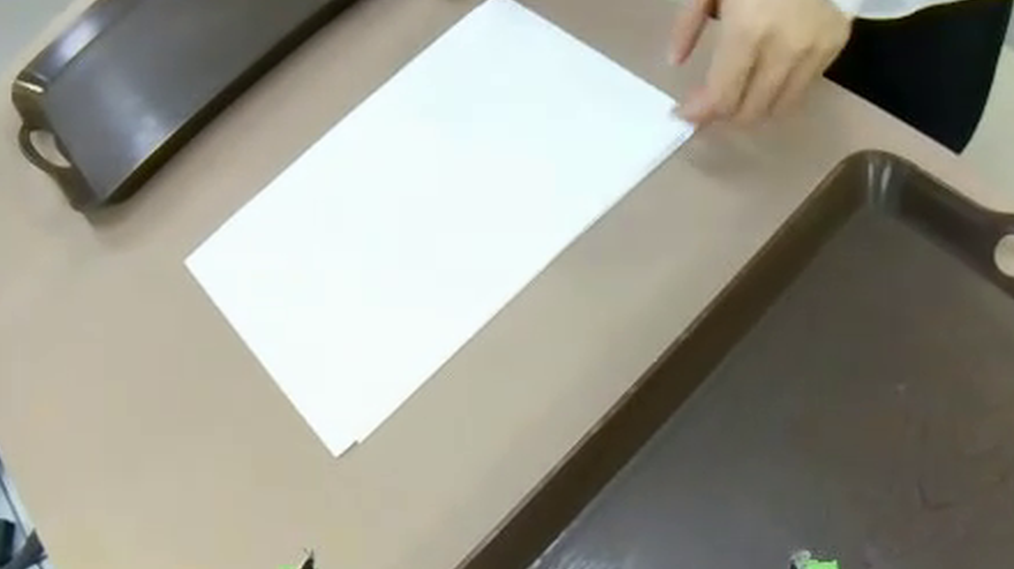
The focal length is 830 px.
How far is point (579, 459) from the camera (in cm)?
41.5
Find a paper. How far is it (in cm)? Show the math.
Position in the image: (436, 201)
Opposite edges: (260, 362), (601, 55)
Size in pixels = √((601 - 260)² + (362 - 55)²) = 459 px
True size ≈ 31.5 cm
Distance = focal length · true size / size in pixels = 830 · 31.5 / 459 = 57.0 cm
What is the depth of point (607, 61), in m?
0.564
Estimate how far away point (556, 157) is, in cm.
53.6
